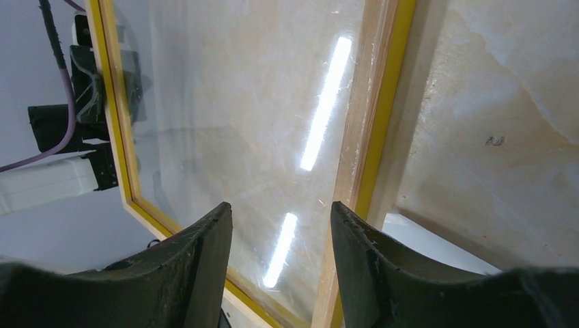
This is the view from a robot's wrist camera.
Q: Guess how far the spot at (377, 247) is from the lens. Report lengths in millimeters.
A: 88 millimetres
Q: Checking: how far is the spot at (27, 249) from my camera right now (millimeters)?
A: 656 millimetres
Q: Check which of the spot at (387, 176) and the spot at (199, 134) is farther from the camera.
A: The spot at (199, 134)
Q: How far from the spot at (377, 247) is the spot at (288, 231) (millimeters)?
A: 179 millimetres
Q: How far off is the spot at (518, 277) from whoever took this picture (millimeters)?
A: 34 millimetres
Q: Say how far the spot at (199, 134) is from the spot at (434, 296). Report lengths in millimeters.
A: 393 millimetres
